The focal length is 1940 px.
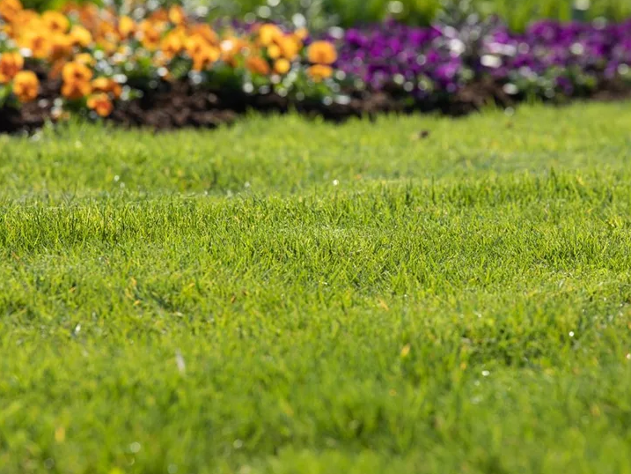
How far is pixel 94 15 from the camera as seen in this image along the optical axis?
48.7 feet

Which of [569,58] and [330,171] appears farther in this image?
[569,58]

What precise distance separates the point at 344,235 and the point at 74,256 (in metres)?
1.18

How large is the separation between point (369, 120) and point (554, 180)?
360 centimetres

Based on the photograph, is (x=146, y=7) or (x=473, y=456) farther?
(x=146, y=7)

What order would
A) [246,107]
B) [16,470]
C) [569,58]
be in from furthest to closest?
[569,58], [246,107], [16,470]

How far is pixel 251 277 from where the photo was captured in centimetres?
727

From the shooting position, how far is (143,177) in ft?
32.0

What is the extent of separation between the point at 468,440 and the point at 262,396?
2.38ft

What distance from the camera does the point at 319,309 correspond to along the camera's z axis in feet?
22.3

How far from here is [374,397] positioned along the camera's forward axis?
5.61 m

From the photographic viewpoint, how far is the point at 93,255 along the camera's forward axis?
7.63m

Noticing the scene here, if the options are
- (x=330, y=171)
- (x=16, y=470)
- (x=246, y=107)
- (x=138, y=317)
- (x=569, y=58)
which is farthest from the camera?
(x=569, y=58)

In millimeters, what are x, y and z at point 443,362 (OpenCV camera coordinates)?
(402, 395, 6106)

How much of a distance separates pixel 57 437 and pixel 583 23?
1373 cm

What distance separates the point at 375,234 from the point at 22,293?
6.04 feet

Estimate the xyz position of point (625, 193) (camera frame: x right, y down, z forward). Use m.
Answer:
(1.48, -0.21, 9.27)

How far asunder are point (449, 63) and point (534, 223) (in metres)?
6.24

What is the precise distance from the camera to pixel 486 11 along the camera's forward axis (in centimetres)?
1796

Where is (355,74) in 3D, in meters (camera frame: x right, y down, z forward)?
(0.29, -1.16, 13.92)

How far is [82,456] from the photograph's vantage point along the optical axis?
5.08 meters

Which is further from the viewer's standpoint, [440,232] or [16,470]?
[440,232]

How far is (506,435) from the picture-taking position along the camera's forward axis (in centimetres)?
528
